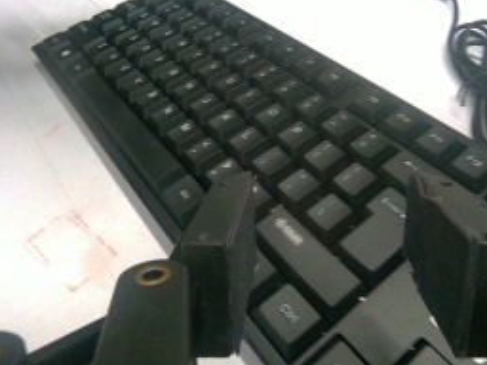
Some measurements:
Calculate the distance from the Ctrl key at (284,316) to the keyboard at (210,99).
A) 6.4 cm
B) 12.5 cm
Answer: B)
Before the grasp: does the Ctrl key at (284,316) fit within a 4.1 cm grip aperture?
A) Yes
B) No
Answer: A)
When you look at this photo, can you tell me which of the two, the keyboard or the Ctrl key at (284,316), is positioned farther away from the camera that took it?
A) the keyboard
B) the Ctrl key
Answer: A)
